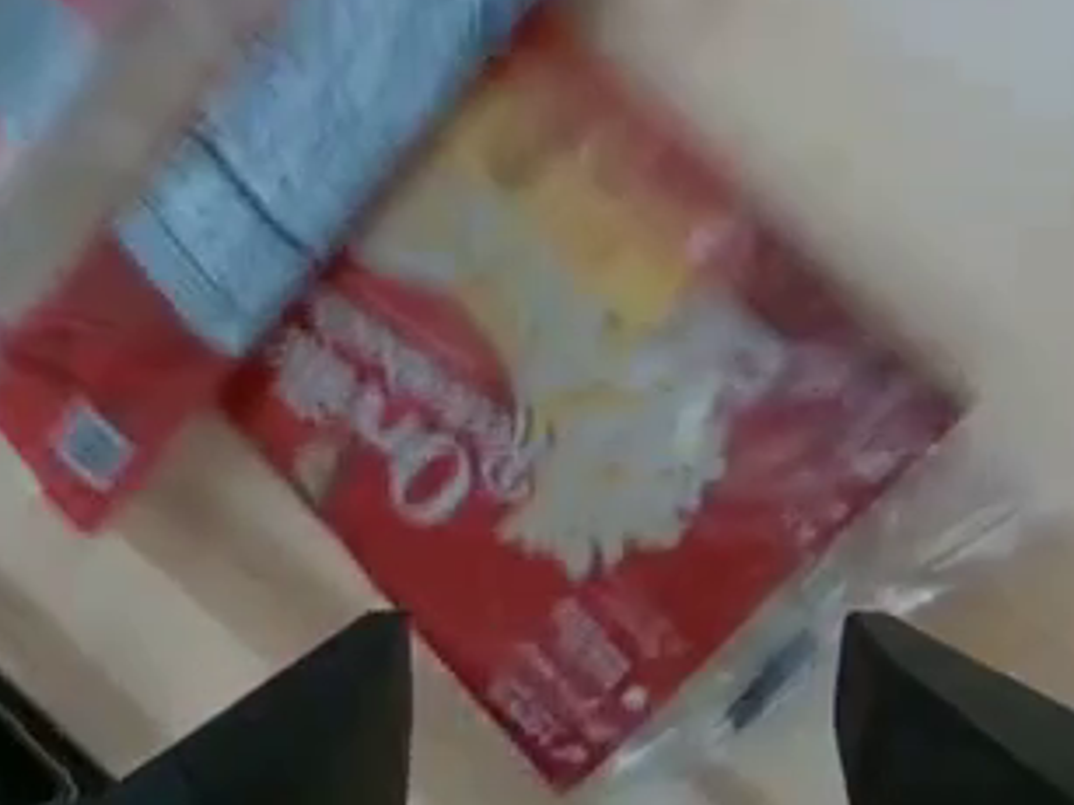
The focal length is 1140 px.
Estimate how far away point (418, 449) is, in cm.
22.7
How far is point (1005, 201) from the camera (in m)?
0.194
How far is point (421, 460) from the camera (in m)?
0.227
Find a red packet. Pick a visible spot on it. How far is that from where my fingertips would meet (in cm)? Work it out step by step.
Where the fingertips would meet: pixel (627, 659), depth ≈ 10.9 cm
Red packet: pixel (575, 404), depth ≈ 21.9 cm
Forward = object depth - fingertip depth = 21.9 - 10.9 = 11.0 cm
Right of the fingertips ≈ 0.1 cm
Down from the fingertips ≈ -3.0 cm
Distance = sqrt(forward^2 + right^2 + down^2) = sqrt(11.0^2 + 0.1^2 + (-3.0)^2) = 11.4 cm
